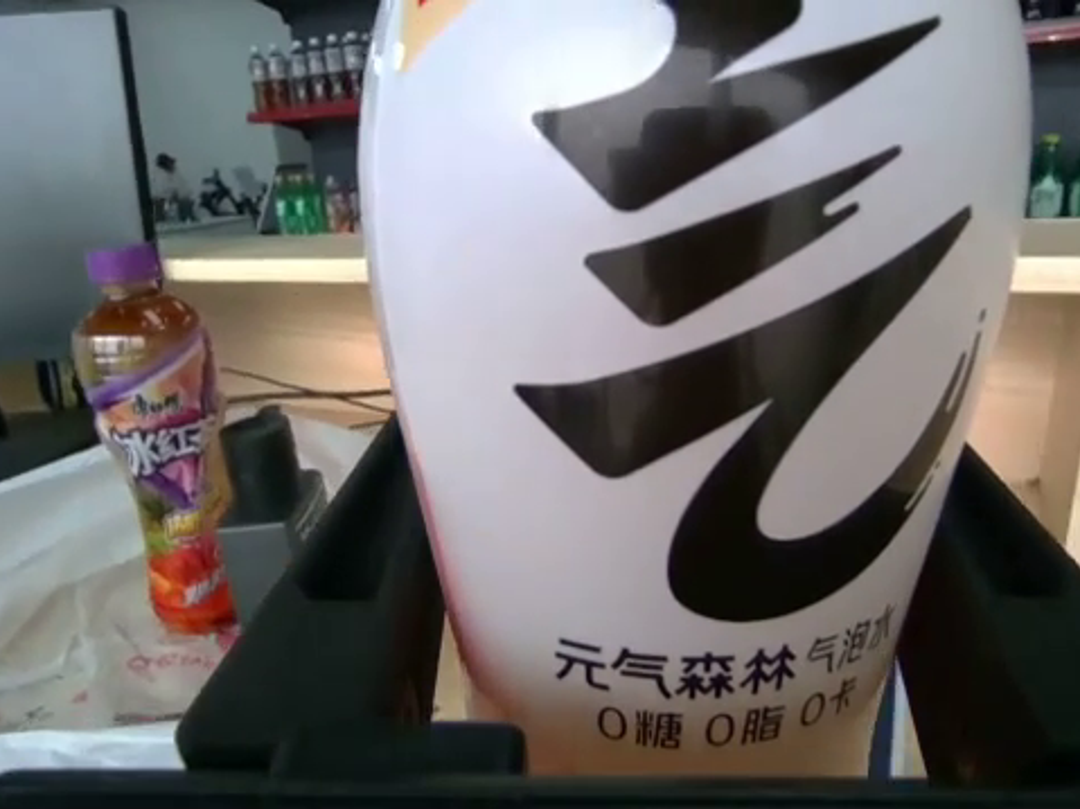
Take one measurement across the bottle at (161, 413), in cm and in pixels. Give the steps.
Actual size: about 21.4 cm
Edges: (109, 250), (229, 624)
Apparent size = sqrt((229 - 109)^2 + (624 - 250)^2) = 393 px
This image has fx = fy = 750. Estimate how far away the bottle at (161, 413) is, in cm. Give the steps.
Depth = focal length * actual size / apparent size = 750 * 21.4 / 393 = 40.8 cm
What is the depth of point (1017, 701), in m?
0.071
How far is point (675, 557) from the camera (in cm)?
6.8
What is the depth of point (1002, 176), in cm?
6.1
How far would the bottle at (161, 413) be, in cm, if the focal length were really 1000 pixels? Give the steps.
Depth = focal length * actual size / apparent size = 1000 * 21.4 / 393 = 54.5 cm
